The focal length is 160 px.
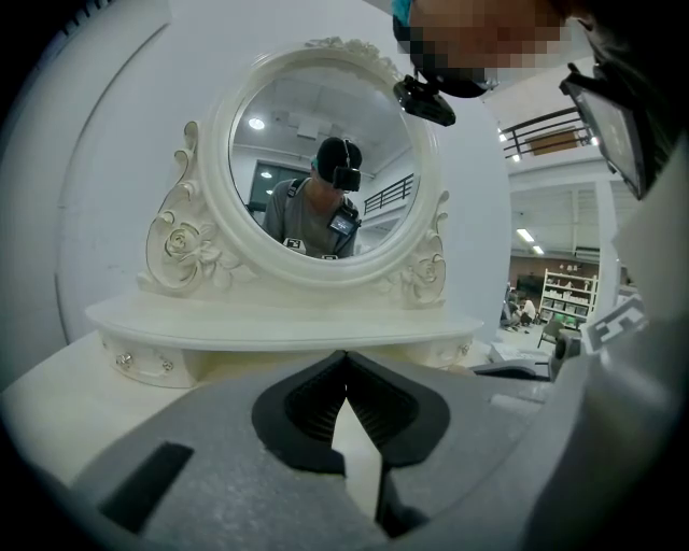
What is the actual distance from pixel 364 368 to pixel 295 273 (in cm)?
21.4

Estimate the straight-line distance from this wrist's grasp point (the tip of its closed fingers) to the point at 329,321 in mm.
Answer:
160

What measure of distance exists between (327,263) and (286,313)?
0.114 meters

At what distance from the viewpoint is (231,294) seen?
0.243m

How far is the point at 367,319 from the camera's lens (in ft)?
0.965

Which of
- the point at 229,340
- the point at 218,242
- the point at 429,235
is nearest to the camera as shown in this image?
the point at 229,340

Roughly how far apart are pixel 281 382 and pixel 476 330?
15.73 inches

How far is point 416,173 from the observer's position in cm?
38.2

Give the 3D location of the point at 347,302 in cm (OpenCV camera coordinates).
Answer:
(0.4, 6.1, 31.7)

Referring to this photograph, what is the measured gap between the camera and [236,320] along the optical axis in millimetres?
201

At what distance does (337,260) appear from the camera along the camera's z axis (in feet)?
0.975

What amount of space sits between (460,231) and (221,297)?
625 millimetres

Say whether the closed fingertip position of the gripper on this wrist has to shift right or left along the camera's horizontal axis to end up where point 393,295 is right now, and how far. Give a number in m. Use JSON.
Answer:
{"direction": "right", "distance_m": 0.101}

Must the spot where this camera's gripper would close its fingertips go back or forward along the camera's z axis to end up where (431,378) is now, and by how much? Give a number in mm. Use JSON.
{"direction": "back", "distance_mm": 46}

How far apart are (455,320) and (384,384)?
37.2 cm

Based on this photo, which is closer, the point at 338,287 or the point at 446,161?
the point at 338,287

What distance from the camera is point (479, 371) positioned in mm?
124

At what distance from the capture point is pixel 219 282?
0.765 feet

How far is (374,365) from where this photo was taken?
83 millimetres

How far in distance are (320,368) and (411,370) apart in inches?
1.94

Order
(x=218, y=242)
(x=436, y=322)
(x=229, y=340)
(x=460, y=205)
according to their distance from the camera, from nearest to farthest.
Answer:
(x=229, y=340)
(x=218, y=242)
(x=436, y=322)
(x=460, y=205)

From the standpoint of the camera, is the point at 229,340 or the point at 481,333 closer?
the point at 229,340

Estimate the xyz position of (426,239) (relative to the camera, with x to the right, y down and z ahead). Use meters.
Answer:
(0.196, -0.079, 0.362)

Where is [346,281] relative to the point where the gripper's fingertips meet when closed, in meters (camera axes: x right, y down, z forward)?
(-0.006, -0.036, 0.189)

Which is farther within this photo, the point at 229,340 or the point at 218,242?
the point at 218,242

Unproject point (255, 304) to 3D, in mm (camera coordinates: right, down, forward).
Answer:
(-155, 56, 258)

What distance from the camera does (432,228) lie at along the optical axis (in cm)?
37.1
